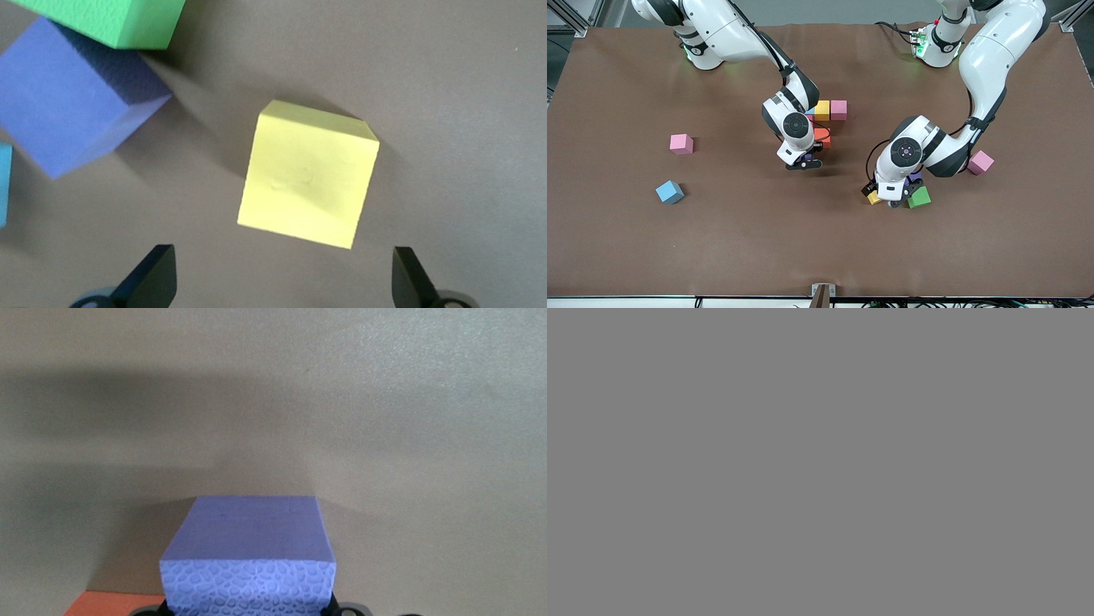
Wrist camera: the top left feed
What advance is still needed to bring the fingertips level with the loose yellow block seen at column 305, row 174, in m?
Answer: 0.027 metres
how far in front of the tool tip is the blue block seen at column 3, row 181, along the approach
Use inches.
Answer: 3.5 inches
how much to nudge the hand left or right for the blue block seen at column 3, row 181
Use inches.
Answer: left 7.9 inches
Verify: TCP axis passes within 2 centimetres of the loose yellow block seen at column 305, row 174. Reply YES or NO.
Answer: NO
